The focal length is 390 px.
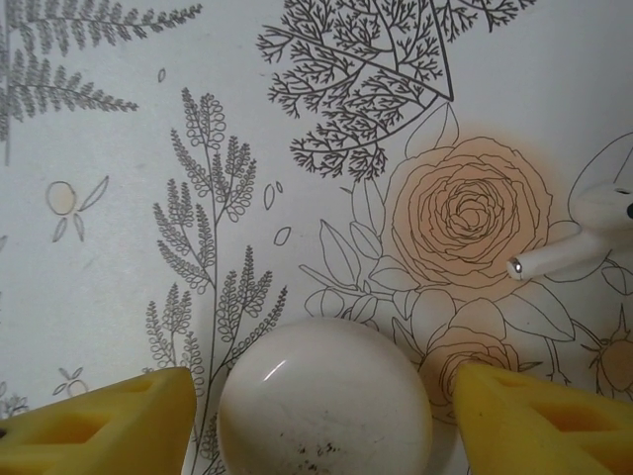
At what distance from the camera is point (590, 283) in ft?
0.311

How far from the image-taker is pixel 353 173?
3.72 inches

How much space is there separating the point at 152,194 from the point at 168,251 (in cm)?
1.5

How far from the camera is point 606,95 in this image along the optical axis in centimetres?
9.0

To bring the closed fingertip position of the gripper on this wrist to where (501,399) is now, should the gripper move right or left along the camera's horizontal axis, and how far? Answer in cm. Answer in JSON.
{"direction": "right", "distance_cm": 3.3}

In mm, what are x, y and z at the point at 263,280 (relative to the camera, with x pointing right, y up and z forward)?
(-14, -11, 99)

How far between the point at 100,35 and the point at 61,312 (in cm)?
7.2

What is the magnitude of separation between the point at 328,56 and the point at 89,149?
0.064 metres

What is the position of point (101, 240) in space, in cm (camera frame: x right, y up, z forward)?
(-5.7, -0.1, 9.9)

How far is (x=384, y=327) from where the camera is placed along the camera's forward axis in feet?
0.323

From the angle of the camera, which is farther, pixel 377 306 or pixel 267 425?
pixel 377 306

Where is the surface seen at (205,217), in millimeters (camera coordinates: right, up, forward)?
(-29, 5, 97)

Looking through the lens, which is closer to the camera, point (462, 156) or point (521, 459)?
point (521, 459)

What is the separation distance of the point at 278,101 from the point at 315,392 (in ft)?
0.218

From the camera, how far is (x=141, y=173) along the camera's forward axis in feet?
0.318

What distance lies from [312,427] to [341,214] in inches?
1.89

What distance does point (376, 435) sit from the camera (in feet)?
0.248

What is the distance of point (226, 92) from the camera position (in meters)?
0.094

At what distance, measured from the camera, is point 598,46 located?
89mm

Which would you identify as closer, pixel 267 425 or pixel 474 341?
pixel 267 425

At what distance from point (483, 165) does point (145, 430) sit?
0.299 ft

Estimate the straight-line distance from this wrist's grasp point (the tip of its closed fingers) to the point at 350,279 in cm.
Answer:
2.6

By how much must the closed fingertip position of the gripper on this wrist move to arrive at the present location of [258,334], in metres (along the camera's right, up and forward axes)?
(-0.017, 0.010, 0.007)

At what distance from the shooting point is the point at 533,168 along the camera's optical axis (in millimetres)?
92
